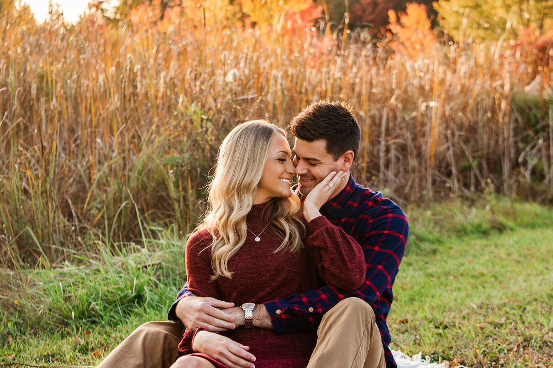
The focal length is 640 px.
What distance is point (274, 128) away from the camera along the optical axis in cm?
254

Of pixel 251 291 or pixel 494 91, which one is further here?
pixel 494 91

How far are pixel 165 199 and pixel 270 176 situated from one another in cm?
272

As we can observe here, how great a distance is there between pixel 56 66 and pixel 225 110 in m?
1.35

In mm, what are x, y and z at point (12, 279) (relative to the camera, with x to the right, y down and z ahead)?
(-1626, 588, 3955)

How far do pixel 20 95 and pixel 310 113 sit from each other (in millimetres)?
2972

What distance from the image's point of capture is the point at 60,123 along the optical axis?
4883 millimetres

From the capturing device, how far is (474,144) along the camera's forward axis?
7.40m

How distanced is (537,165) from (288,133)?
569 cm

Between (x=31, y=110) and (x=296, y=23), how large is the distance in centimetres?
305

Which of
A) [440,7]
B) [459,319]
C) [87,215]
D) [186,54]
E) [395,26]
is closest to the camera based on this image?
[459,319]

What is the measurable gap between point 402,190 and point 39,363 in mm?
4476

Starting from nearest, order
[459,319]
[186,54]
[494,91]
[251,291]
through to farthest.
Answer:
[251,291], [459,319], [186,54], [494,91]

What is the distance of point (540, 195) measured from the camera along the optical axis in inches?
294

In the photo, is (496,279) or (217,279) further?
(496,279)

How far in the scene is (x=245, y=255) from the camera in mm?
2448

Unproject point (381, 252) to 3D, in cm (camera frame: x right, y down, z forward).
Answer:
(42, 28, 254)

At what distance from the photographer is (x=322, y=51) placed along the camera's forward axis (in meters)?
6.63

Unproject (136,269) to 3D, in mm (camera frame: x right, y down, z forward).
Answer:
(-924, 564, 4225)

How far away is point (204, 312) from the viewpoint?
2350mm

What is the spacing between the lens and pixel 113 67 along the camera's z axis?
5.12m

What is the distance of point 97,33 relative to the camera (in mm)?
5583

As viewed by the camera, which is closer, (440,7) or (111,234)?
(111,234)
